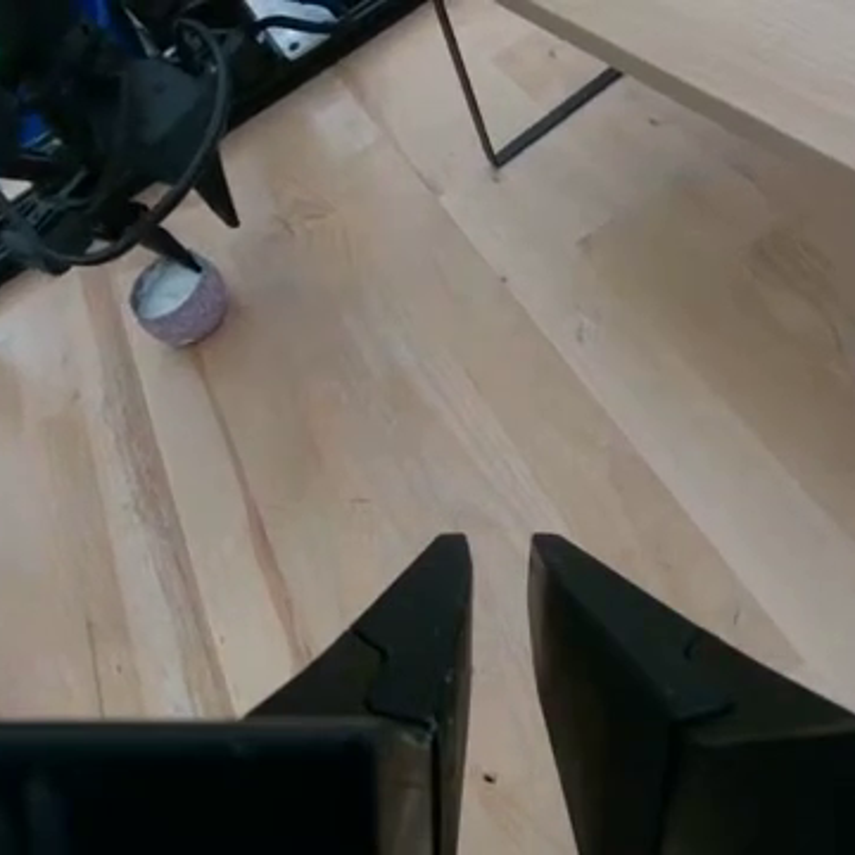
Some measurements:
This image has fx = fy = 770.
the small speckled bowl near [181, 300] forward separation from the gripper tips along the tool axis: 40 centimetres.
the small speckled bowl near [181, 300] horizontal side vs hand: Left.
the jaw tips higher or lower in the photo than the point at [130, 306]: Lower.
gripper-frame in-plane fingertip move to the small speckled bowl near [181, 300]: Left: 17 centimetres / down: 4 centimetres.
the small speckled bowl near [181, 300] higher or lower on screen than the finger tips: Higher.
